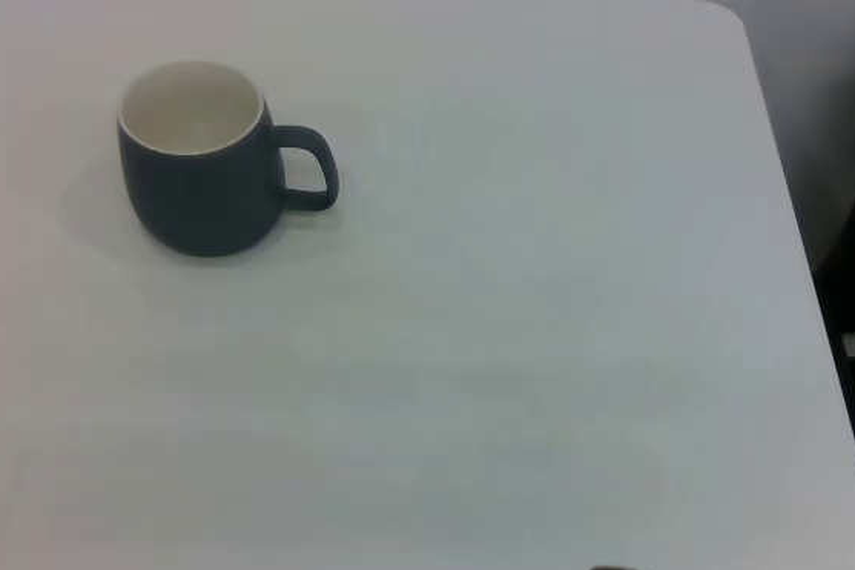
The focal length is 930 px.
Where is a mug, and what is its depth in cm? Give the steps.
Position in the image: (200, 139)
Edge pixels: (175, 63), (260, 237)
Apparent size = √((260 − 175)² + (237 − 63)²) = 194 px
Physical size ≈ 11.3 cm
Depth = focal length × physical size / apparent size = 930 × 11.3 / 194 = 54.2 cm
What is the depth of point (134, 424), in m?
0.519
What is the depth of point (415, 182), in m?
0.623
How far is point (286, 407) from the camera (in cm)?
53.0
